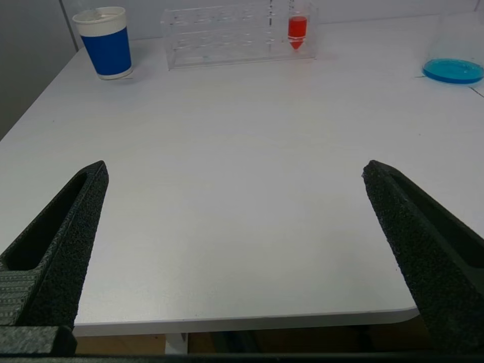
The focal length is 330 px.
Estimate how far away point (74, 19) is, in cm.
48.7
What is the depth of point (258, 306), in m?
0.22
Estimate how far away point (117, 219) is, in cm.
29.3
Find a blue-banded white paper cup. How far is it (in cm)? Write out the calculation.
Location: (101, 23)
Edges: (85, 45), (128, 40)
Size in the image = sqrt((128 - 85)**2 + (45 - 40)**2) = 43 px
True size ~ 6.5 cm
Distance = focal length * true size / size in the image = 330 * 6.5 / 43 = 49.9 cm
